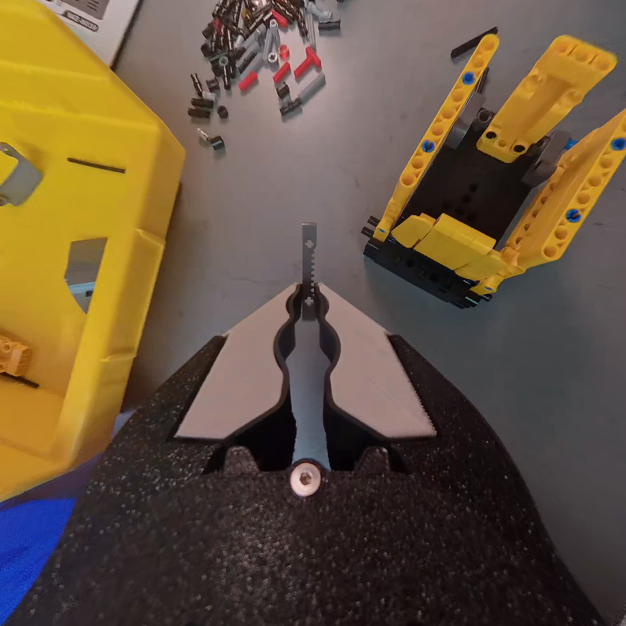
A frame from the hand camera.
Which lies at a shorter distance from the camera: the tabletop near <271, 203> or pixel <148, 272>?
Pixel <148, 272>.
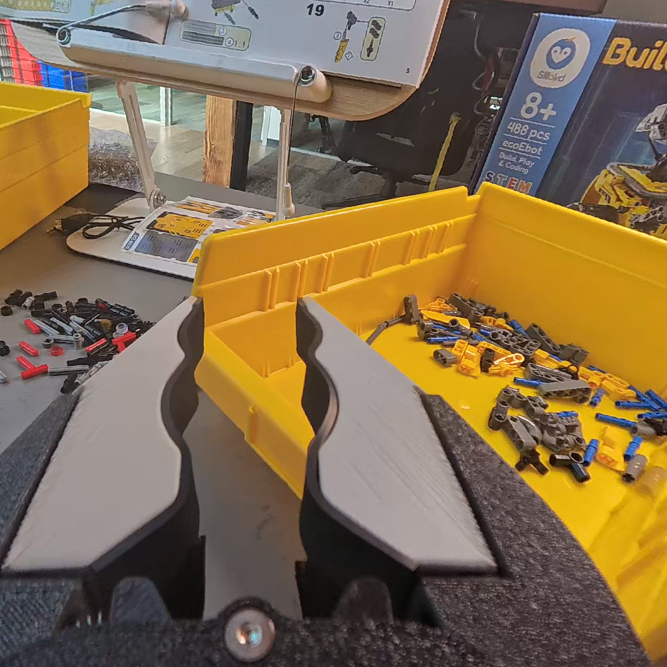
Which lies at a shorter distance from the camera: the dark shelf near <529, 0> or pixel <10, 77>?
The dark shelf near <529, 0>.
